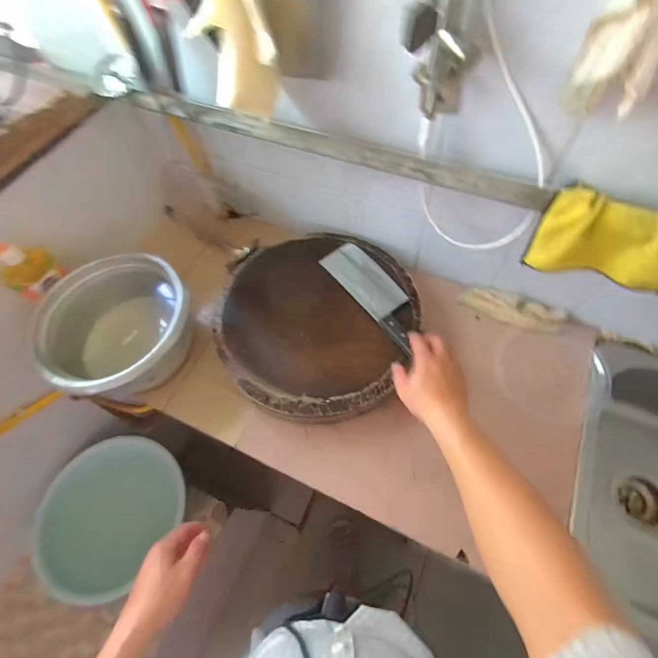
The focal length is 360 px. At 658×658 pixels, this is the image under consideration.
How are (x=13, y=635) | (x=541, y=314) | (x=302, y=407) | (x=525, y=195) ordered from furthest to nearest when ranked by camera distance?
1. (x=13, y=635)
2. (x=541, y=314)
3. (x=302, y=407)
4. (x=525, y=195)

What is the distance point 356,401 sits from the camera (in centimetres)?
57.5

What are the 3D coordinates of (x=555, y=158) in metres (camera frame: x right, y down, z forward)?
(0.291, -0.220, 0.468)

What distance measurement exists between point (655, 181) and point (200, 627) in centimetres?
146.9

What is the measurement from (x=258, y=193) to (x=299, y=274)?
0.191 metres

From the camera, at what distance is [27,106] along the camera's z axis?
552 mm

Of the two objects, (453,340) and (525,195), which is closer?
(525,195)

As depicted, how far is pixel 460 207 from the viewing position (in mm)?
625

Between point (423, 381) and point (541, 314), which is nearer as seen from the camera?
point (423, 381)

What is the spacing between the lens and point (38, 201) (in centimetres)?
61.7

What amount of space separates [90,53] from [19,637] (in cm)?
124.9

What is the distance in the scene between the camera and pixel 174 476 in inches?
32.30

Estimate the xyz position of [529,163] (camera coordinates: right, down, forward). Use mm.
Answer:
(255, -211, 463)

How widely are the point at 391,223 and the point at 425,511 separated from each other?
0.496 m

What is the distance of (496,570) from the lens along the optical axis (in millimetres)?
352

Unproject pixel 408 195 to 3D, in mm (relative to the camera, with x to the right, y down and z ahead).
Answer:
(138, -233, 634)

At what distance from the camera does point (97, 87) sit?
612mm

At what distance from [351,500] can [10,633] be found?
2.824ft

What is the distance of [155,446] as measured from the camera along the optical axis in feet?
2.691

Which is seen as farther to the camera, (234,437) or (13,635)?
(13,635)

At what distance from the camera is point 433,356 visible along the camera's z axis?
506 mm

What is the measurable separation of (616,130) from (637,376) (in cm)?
57.0

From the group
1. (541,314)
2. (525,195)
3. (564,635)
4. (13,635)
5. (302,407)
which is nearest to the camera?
(564,635)
